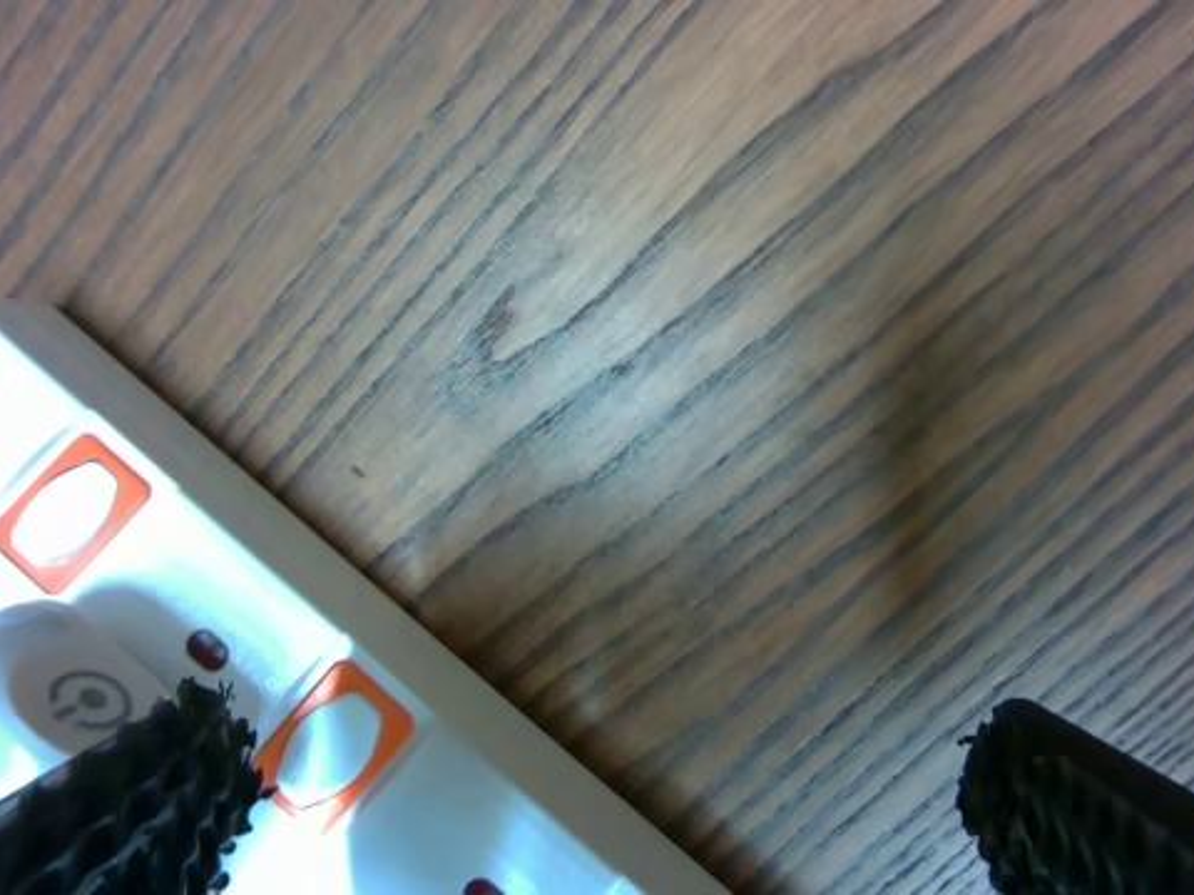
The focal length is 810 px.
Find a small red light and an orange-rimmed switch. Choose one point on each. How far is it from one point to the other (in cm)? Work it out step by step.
Small red light: at (205, 647), depth ≈ 11.8 cm
Orange-rimmed switch: at (83, 498), depth ≈ 12.2 cm
Offset across the image ≈ 3.0 cm
Depth offset = 12.2 − 11.8 = 0.4 cm
Straight-line distance = √(offset across the image² + depth offset²) = √(3.0² + 0.4²) = 3.0 cm
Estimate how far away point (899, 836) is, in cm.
12.8
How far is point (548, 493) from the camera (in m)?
0.133
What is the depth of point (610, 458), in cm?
13.1
